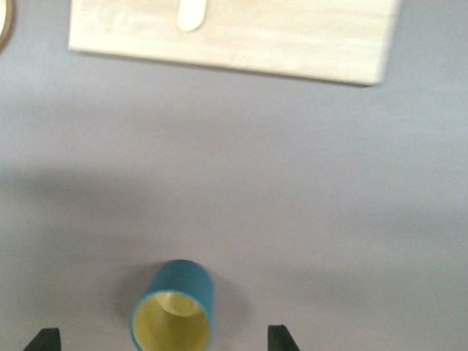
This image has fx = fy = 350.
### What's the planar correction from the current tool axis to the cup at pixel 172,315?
You'd move 7 millimeters left and 102 millimeters down.

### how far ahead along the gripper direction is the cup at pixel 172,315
That'd be 245 millimeters.

